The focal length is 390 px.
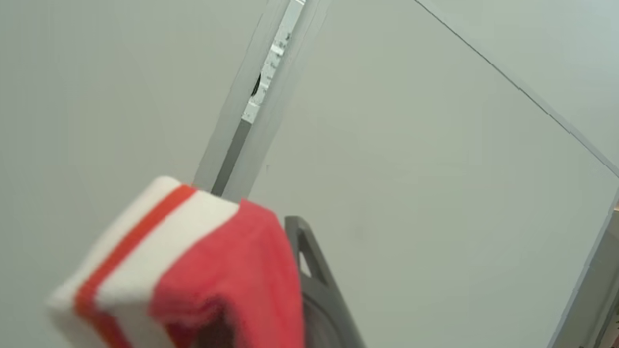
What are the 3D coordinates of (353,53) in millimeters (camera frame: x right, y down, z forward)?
(73, -202, 673)

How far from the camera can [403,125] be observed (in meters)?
0.744

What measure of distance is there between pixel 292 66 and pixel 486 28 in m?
0.449

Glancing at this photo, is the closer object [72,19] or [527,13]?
[72,19]

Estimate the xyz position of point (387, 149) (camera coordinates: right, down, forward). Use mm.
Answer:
(142, -43, 734)

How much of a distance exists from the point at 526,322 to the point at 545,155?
42.2 centimetres

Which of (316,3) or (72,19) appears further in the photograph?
(316,3)

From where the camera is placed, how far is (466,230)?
86.1 centimetres

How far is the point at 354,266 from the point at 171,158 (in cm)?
39.1

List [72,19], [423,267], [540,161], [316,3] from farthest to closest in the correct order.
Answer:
[540,161], [423,267], [316,3], [72,19]

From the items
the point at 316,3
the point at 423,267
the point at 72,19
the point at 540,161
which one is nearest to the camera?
the point at 72,19

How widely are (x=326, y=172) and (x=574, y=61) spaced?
0.629m

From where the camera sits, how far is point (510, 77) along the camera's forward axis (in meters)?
0.880

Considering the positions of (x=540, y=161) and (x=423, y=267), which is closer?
(x=423, y=267)

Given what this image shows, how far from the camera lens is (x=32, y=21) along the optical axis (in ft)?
1.432

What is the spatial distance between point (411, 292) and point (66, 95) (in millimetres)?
710

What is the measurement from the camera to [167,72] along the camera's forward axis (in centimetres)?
53.0

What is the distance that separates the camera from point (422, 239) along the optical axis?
804 mm

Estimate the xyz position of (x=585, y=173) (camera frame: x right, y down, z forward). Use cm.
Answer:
(69.3, 0.0, 104.3)

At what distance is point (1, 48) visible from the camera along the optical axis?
1.393ft

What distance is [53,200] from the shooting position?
47.6cm

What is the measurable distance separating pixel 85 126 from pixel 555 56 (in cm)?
93.4

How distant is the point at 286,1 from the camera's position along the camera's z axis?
0.622 m
